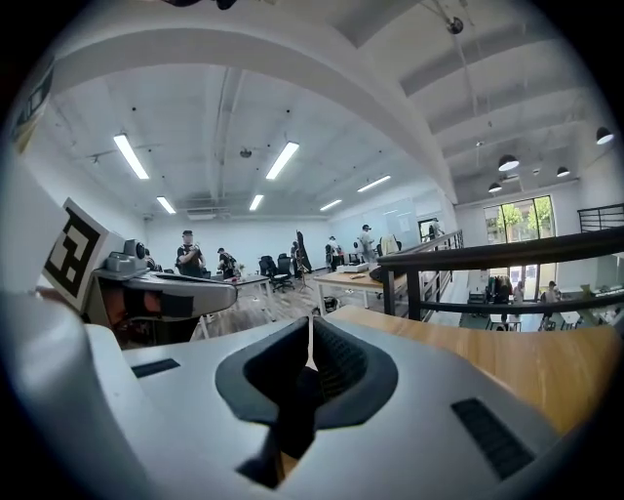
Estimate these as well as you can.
As for point (229,224) and point (279,305), the farther away is point (229,224).
Along the camera's viewing axis, point (337,165) is 4.29 meters out.
The Euclidean distance from point (248,216) to point (255,181) measures 1.42 meters.
In camera coordinates, point (248,216) has a depth of 5.20 meters.
From where the picture was taken, point (302,252) is about 3.81 meters away.
Point (255,181) is at a depth of 4.34 meters.
The estimated distance from point (279,305) to point (302,252) is 1.44 meters.
The estimated distance from point (229,224) to point (337,165) is 4.31 meters.
